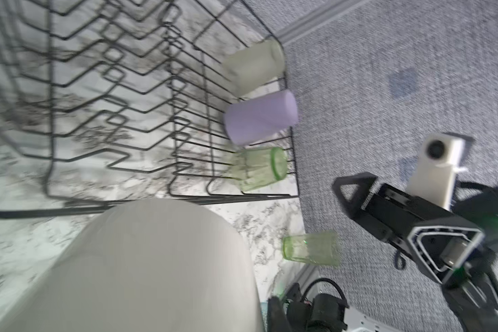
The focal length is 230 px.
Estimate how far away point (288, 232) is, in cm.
68.2
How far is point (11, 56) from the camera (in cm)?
22.4
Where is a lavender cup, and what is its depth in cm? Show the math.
Pixel: (260, 121)
Edge pixels: (225, 129), (296, 105)
Apparent size = √((296 - 225)² + (129 - 105)²) = 75 px
Actual size ≈ 14.4 cm
Distance from the camera = focal length × actual size / apparent size = 230 × 14.4 / 75 = 44.2 cm
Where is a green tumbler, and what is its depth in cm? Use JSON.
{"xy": [258, 168], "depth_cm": 42.8}
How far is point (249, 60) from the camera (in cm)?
44.3
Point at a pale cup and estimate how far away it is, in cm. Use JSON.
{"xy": [253, 66], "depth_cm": 44.5}
